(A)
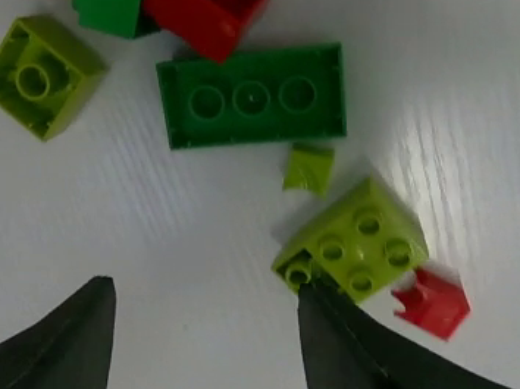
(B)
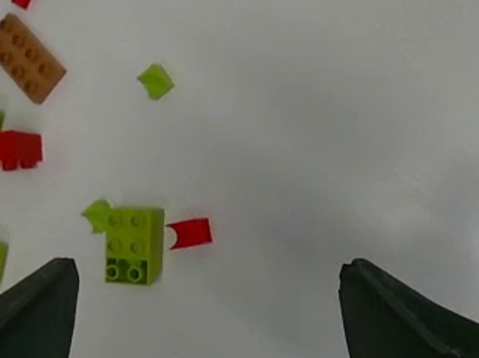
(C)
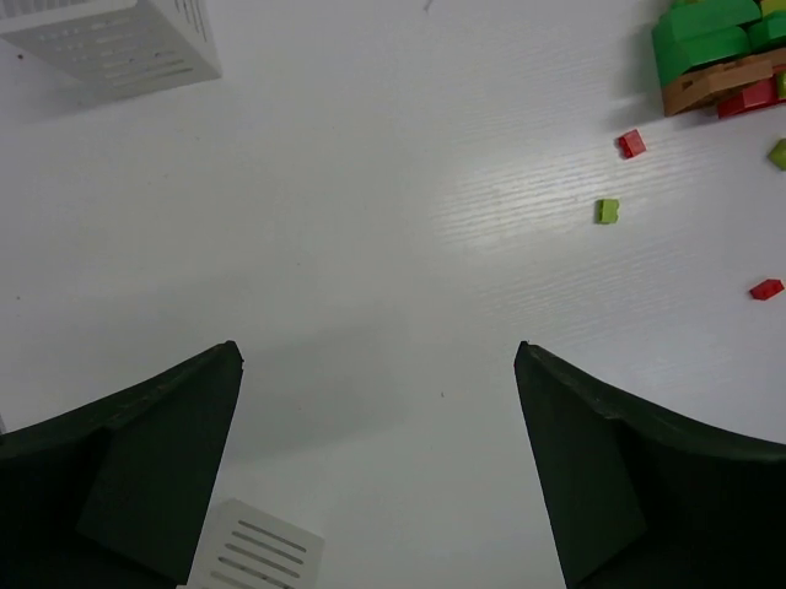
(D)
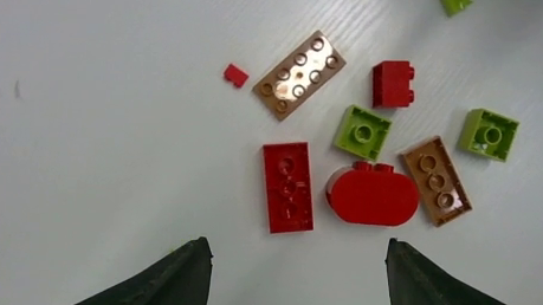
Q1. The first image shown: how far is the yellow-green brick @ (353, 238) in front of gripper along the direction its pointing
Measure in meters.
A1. ~0.043 meters

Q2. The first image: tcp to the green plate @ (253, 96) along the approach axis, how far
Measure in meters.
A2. ~0.081 meters

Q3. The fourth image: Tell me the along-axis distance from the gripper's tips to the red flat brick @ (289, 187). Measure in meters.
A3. ~0.137 meters

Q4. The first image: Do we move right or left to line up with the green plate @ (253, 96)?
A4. Right

